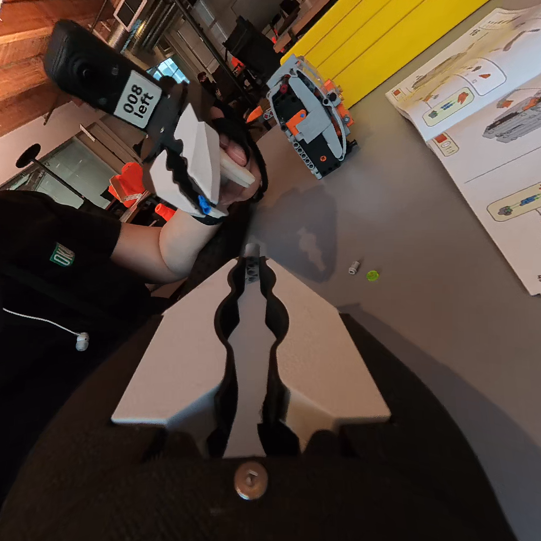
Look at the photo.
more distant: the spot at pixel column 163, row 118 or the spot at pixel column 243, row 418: The spot at pixel column 163, row 118
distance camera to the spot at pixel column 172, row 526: 42 millimetres
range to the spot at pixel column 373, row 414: 65 millimetres
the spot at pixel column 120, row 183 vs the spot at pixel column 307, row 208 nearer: The spot at pixel column 307, row 208
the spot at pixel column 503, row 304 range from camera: 145 millimetres
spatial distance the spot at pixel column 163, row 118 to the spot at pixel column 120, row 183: 3179 millimetres
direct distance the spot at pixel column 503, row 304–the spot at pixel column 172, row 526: 168 millimetres
